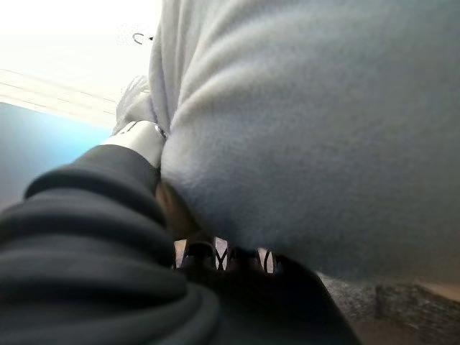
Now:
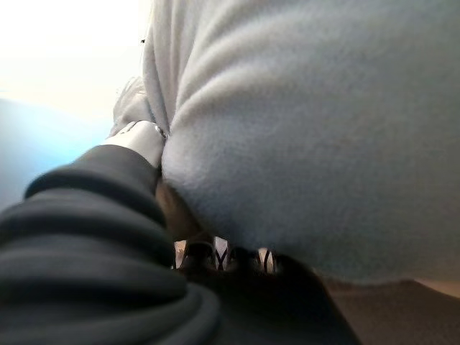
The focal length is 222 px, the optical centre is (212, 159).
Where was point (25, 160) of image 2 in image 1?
[41, 142]
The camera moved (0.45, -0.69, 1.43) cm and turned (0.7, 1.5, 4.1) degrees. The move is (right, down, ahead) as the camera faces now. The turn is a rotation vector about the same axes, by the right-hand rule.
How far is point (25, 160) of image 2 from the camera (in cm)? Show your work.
Same point in image 1: (41, 142)
Lens distortion: too large to triangulate
Depth ≈ 63.1 cm
